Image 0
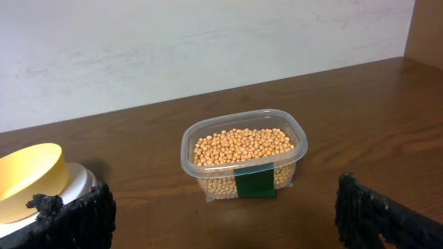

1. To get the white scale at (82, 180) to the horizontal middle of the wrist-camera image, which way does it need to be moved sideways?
right
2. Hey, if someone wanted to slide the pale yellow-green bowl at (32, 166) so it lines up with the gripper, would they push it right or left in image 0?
right
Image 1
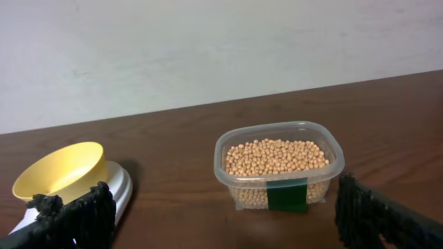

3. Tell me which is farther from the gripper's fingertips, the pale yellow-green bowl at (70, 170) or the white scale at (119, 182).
pale yellow-green bowl
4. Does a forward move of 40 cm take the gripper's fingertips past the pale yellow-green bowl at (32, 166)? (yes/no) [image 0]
yes
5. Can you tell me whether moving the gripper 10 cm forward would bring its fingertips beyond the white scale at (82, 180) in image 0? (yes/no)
no
